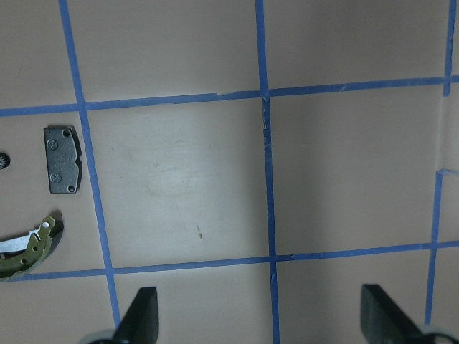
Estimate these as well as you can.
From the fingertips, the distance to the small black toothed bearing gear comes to 42.6 centimetres.
